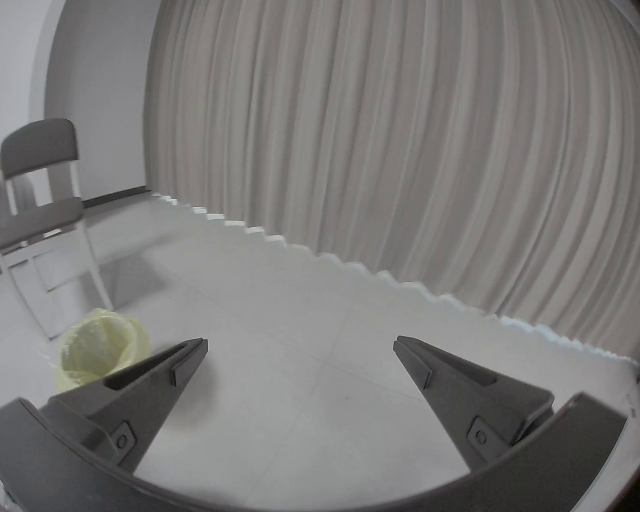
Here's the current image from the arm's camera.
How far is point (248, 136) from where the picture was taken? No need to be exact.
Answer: I'd estimate 115 cm.
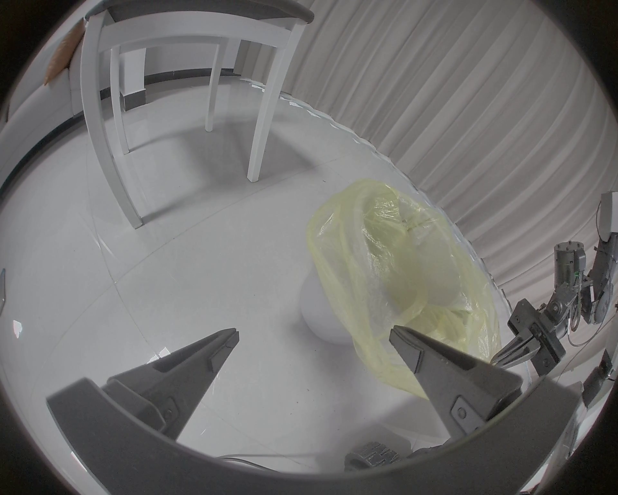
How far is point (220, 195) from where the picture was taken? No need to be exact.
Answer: I'd estimate 40 cm.
